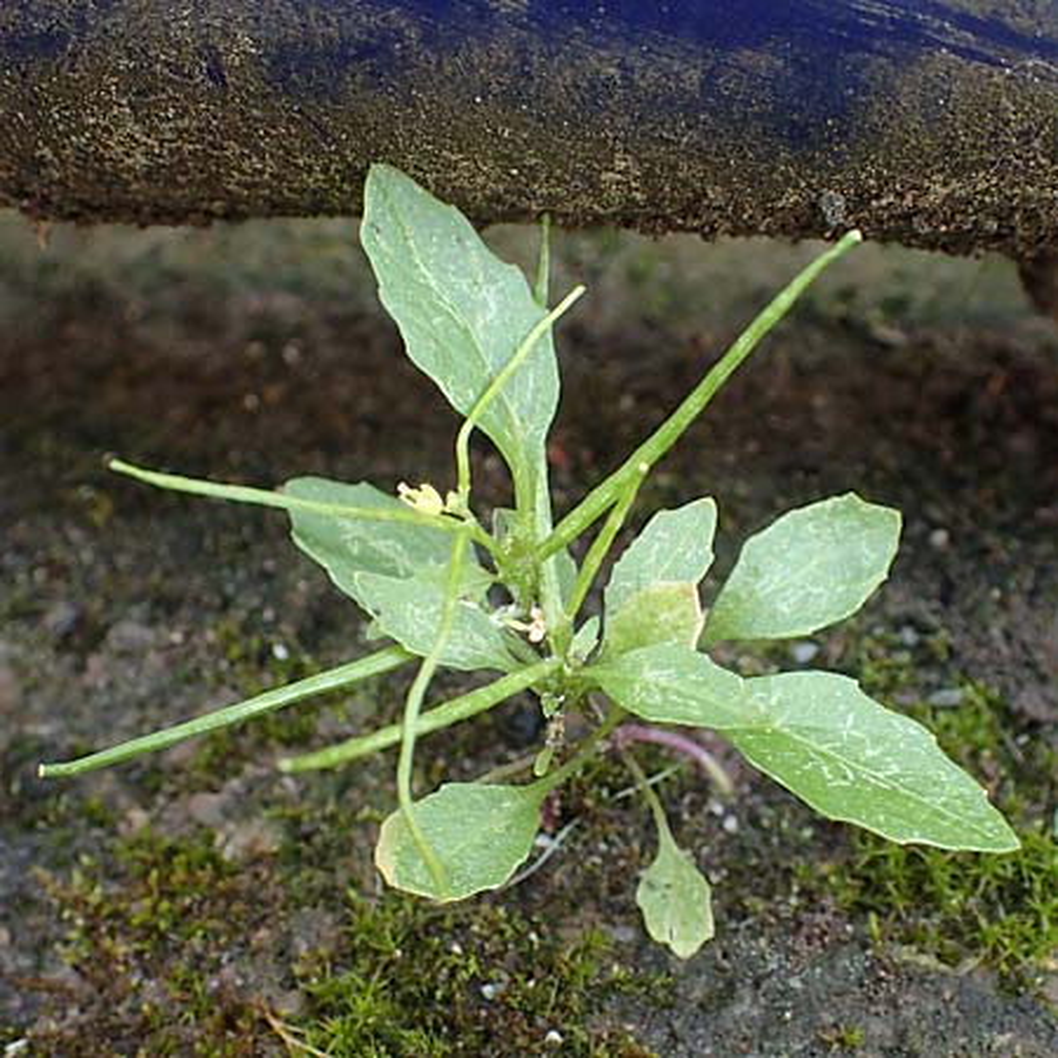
Edge to edge, how wide is the rosette of leaves? Use centimetres. Roughly is fine. Use a full sentence. -> The rosette of leaves is roughly 9cm across.
how far is the green leaf @ (819, 744) from the rosette of leaves @ (551, 588) in real life
Use centimetres. Roughly is fine. Use a full sentence. -> From the rosette of leaves @ (551, 588) to the green leaf @ (819, 744) it is 3cm.
Quick one: depth of the rosette of leaves? Use centimetres. Roughly is fine. Use a full sentence. -> The distance between the camera and the rosette of leaves comes out to 25cm.
how far away is the green leaf @ (819, 744) from the camera in this shot
Use centimetres. Roughly is fine. Use a full sentence. -> From the viewpoint of this photo, the green leaf @ (819, 744) is 23cm away.
